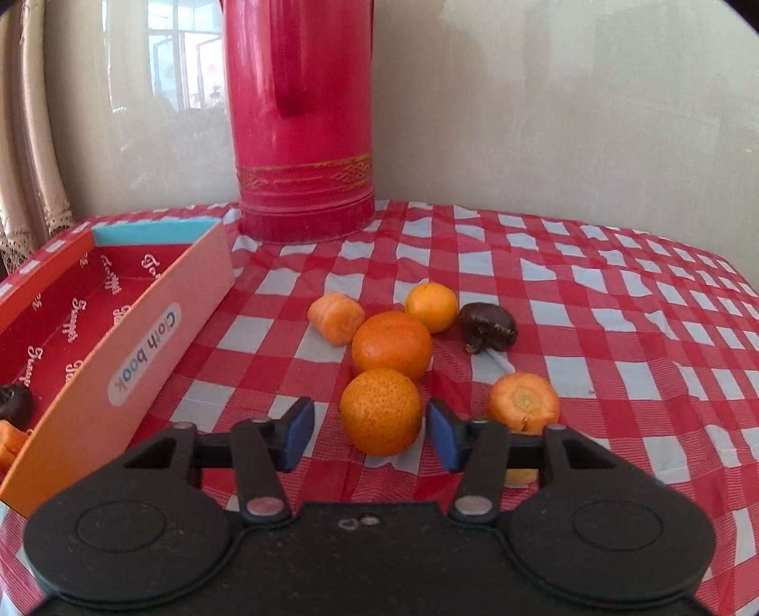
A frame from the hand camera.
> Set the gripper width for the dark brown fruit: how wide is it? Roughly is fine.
around 33 mm
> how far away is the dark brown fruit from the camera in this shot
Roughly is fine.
around 195 mm
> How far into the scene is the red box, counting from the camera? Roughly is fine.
around 162 mm
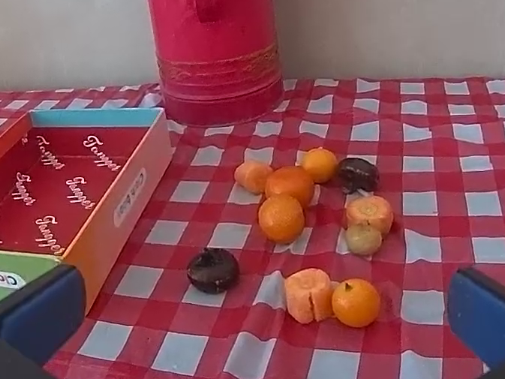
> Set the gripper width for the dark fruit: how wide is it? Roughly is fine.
around 37 mm
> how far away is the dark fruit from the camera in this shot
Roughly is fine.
around 394 mm
